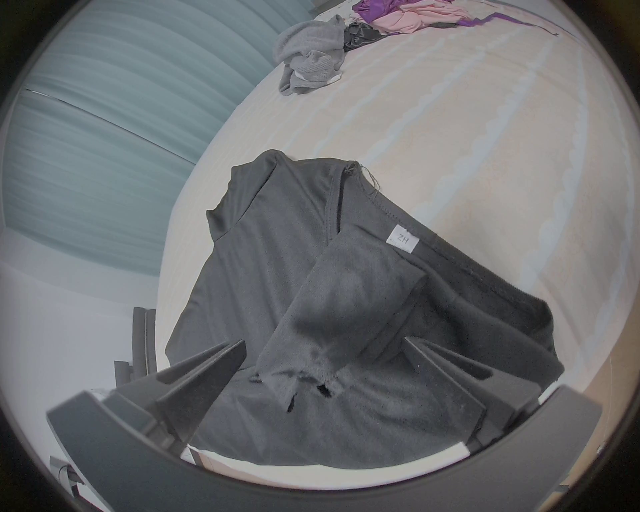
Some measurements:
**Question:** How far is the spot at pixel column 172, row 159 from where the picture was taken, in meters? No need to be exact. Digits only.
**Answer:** 1.04

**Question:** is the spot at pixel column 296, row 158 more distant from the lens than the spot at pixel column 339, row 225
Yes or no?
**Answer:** Yes.

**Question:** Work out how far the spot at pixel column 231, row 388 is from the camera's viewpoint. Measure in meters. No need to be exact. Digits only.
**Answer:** 0.17

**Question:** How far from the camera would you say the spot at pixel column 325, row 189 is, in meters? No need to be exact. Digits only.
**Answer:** 0.16

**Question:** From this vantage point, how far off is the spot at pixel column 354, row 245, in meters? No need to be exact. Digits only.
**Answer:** 0.12

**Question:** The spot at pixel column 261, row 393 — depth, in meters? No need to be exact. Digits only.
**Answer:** 0.14

